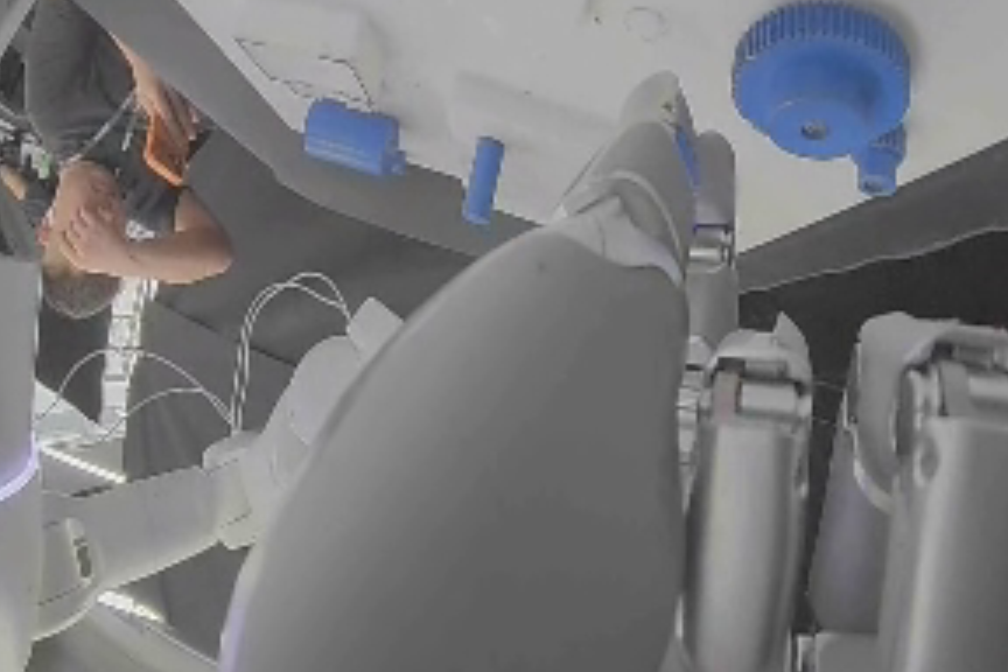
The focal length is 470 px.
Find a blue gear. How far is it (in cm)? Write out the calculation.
Location: (824, 82)
Endpoints: (820, 1), (820, 159)
Span in pixels = 159 − 1 = 158 px
Physical span ≈ 4.3 cm
Depth = focal length × physical span / span in pixels = 470 × 4.3 / 158 = 12.8 cm
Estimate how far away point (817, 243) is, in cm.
28.4
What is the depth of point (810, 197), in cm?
21.9
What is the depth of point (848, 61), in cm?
11.6
